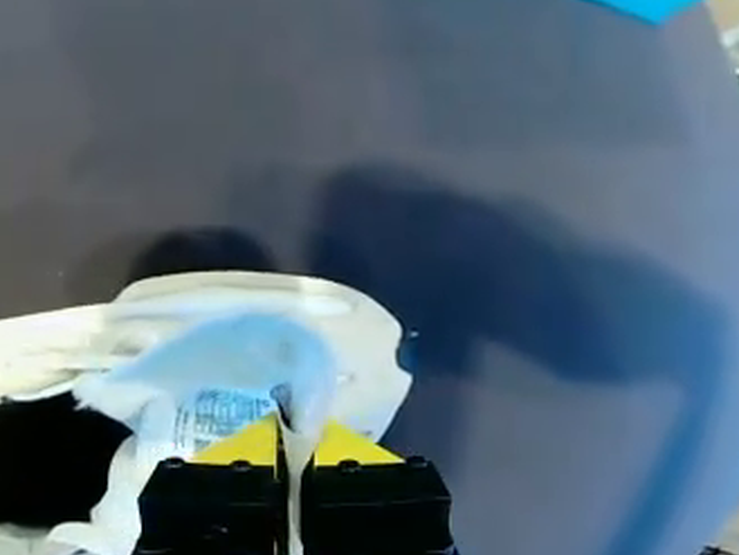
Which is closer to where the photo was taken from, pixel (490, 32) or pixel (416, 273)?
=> pixel (416, 273)
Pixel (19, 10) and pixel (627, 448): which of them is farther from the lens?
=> pixel (627, 448)
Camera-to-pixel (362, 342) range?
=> 176 millimeters
